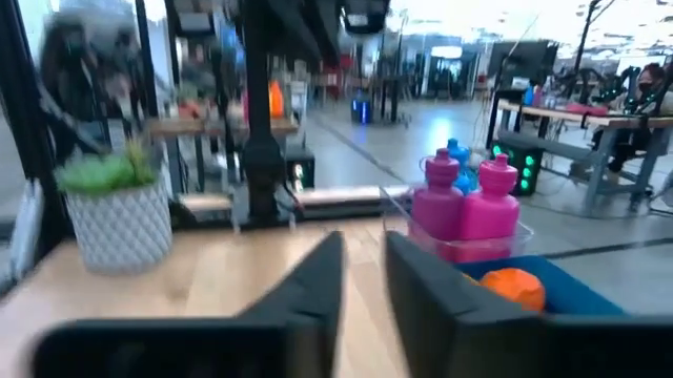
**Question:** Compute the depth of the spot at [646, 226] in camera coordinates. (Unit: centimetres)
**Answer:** 272.8 centimetres

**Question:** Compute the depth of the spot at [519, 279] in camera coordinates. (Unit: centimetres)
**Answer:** 41.6 centimetres

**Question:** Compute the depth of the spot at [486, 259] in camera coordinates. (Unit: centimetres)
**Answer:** 45.4 centimetres

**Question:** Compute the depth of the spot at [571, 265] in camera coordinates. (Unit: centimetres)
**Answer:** 214.9 centimetres

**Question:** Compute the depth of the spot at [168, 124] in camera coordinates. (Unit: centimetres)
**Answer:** 180.9 centimetres

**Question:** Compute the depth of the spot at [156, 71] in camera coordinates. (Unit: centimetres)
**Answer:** 195.2 centimetres

